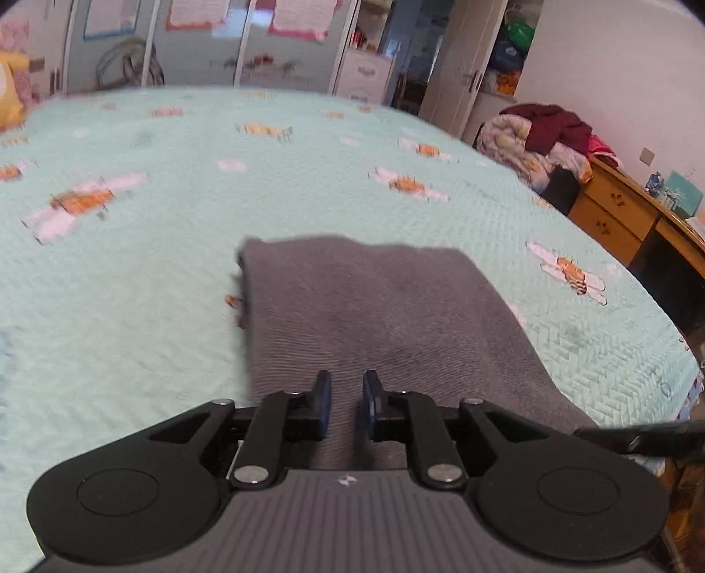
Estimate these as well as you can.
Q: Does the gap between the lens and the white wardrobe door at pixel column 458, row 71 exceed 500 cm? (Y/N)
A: N.
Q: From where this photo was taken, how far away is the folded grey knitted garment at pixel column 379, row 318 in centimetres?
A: 18.0 cm.
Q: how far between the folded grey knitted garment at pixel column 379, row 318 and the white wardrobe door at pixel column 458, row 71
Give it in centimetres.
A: 300.0 cm.
